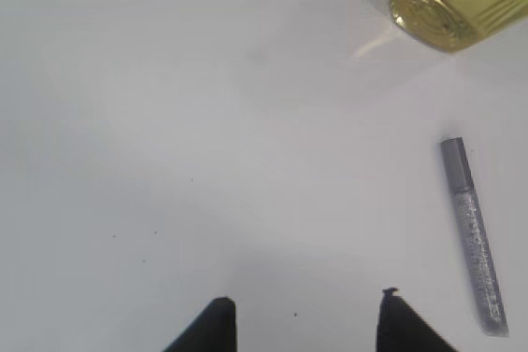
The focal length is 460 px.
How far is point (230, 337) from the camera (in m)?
0.107
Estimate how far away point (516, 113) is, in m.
0.292
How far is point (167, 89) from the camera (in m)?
0.250
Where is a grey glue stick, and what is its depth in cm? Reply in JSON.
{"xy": [474, 234], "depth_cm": 28.1}
